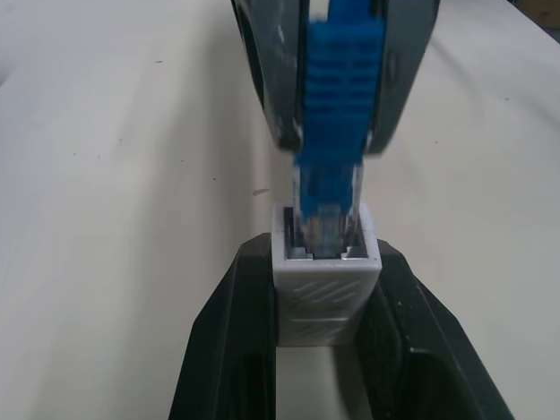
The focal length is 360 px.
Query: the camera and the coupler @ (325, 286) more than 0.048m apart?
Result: yes
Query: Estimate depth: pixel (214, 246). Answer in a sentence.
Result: The camera is separated from pixel (214, 246) by 0.109m.
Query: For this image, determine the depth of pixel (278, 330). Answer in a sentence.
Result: Pixel (278, 330) lies at roughly 0.080m from the camera.
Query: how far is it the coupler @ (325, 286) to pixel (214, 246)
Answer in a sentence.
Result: The vector from the coupler @ (325, 286) to pixel (214, 246) has a length of 0.050m.
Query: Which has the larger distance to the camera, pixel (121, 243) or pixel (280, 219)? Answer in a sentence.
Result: Of pixel (121, 243) and pixel (280, 219), the one farther from the camera is pixel (121, 243).
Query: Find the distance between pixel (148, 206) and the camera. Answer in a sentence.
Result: Seen from the camera, pixel (148, 206) lies at a depth of 0.121m.
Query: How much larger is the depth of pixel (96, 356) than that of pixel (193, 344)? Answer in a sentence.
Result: Pixel (96, 356) sits deeper in the scene than pixel (193, 344), by 0.027m.
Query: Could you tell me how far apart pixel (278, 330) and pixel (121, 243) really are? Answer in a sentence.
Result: Pixel (278, 330) and pixel (121, 243) sit about 0.060m from each other.
